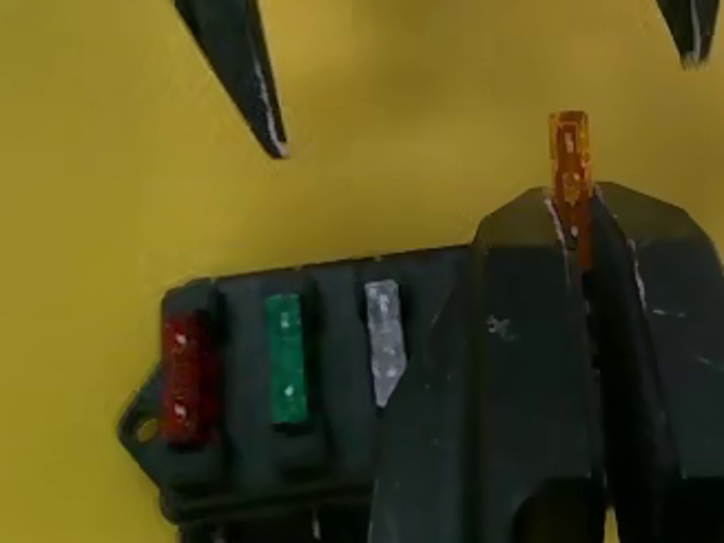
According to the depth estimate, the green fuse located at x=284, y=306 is 6 in from the camera.
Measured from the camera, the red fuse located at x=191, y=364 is 6 in away.
